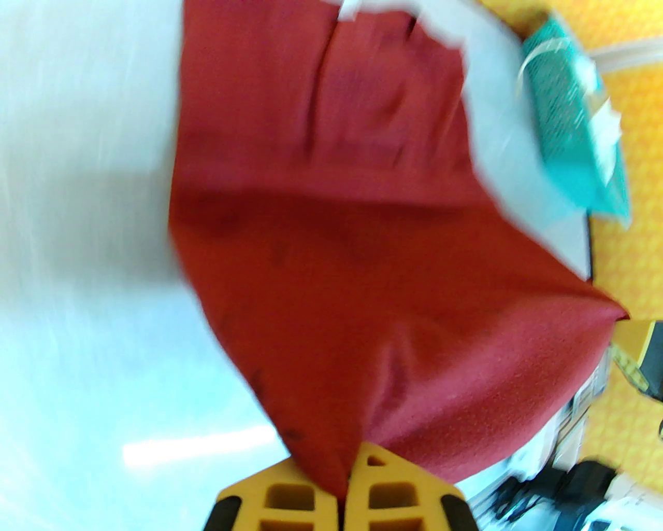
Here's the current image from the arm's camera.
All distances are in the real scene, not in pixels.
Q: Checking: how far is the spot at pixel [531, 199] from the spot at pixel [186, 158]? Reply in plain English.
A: Best guess: 16.0 inches.
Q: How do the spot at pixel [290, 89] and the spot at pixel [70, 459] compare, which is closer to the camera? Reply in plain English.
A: the spot at pixel [70, 459]
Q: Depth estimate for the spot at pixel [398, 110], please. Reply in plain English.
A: Looks like 10.6 inches.
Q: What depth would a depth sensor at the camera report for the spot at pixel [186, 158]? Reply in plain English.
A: That's 7.1 inches.
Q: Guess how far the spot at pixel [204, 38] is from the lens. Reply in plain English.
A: 7.2 inches, roughly.
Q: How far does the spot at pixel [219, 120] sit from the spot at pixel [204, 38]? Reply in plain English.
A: Estimated: 2.8 inches.
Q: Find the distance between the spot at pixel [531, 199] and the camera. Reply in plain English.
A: I'd estimate 15.3 inches.
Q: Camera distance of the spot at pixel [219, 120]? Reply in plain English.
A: About 7.6 inches from the camera.
